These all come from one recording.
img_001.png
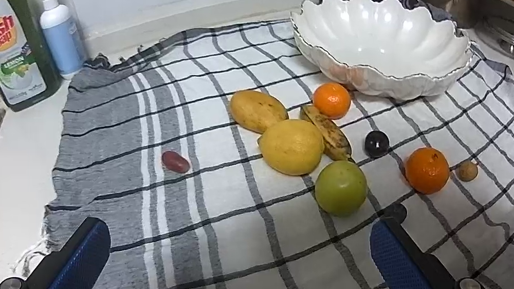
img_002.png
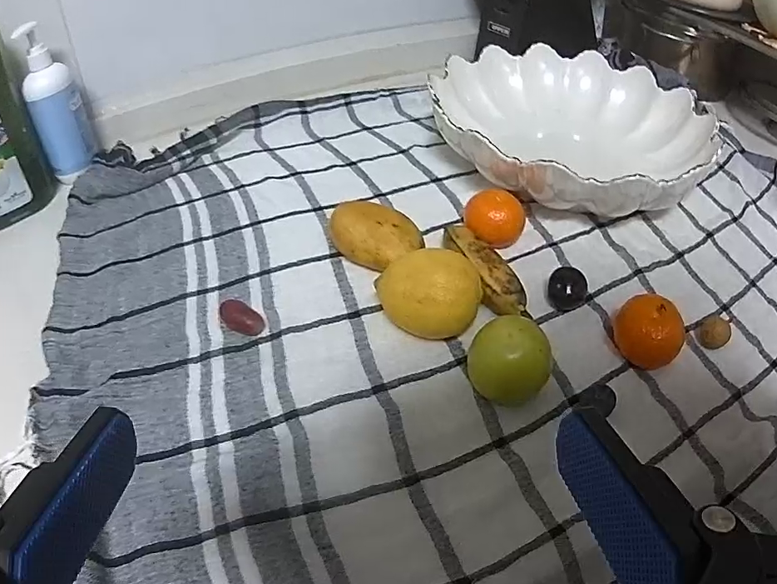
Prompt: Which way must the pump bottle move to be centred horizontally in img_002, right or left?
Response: right

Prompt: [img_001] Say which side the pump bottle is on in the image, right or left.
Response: left

